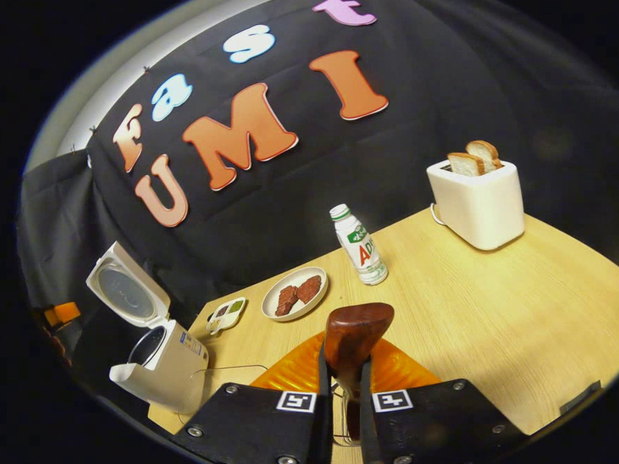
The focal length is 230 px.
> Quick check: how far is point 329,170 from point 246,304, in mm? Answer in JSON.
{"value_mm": 578}
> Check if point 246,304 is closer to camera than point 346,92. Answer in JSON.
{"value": false}
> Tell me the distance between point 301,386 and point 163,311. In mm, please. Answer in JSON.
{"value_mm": 565}
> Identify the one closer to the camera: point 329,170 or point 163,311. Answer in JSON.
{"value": "point 163,311"}
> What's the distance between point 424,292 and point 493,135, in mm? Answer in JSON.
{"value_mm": 690}
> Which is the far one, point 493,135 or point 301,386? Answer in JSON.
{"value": "point 493,135"}
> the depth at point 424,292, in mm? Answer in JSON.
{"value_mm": 344}
